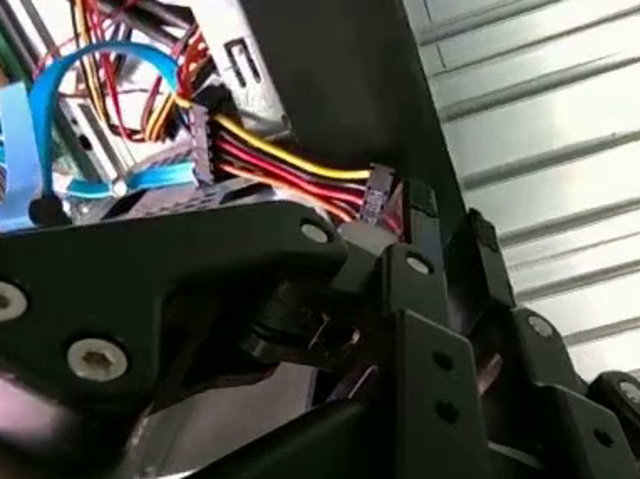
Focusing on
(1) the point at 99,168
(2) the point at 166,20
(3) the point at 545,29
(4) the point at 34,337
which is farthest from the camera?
(1) the point at 99,168

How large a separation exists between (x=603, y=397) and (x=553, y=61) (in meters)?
0.251

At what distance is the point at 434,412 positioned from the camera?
81 millimetres

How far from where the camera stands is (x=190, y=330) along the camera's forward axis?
0.098m

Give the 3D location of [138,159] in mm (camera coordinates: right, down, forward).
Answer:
(-94, -41, 361)

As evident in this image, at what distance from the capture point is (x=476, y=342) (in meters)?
0.128

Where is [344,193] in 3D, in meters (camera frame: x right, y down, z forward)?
(0.006, -0.011, 0.168)

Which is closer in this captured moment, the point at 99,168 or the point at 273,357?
the point at 273,357

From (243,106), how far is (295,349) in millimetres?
83

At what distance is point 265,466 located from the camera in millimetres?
73

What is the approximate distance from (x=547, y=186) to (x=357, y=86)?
0.222 metres

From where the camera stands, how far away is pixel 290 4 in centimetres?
15.7

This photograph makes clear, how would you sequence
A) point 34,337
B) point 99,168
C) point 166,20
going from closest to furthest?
point 34,337 → point 166,20 → point 99,168

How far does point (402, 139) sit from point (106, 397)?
4.56 inches

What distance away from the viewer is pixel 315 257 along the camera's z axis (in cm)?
10.9

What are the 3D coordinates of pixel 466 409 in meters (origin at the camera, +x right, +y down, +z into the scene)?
(0.019, 0.022, 0.084)

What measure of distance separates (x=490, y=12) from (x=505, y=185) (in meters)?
0.090

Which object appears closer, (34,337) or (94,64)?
(34,337)

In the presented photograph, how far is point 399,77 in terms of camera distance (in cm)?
16.1

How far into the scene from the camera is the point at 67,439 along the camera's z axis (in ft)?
0.227

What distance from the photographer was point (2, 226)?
151 millimetres

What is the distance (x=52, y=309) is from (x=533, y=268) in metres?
0.340

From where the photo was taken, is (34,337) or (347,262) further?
(347,262)
